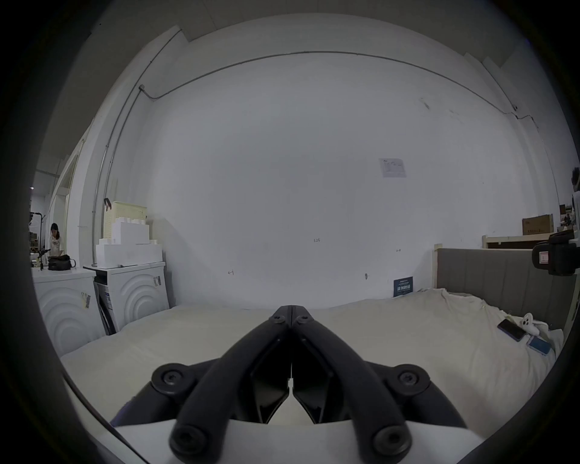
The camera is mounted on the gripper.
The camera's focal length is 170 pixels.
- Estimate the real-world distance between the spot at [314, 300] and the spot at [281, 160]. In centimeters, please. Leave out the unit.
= 105
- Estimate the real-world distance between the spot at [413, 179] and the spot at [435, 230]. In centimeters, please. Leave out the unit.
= 45
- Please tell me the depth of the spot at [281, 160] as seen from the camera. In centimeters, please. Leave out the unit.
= 122
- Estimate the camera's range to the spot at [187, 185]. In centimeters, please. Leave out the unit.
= 130
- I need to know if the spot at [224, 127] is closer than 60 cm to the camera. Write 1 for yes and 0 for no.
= 0
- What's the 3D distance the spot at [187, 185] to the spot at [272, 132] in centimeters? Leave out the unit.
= 87
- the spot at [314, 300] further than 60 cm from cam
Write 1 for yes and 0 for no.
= 1
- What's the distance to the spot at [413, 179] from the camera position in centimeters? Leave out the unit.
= 111
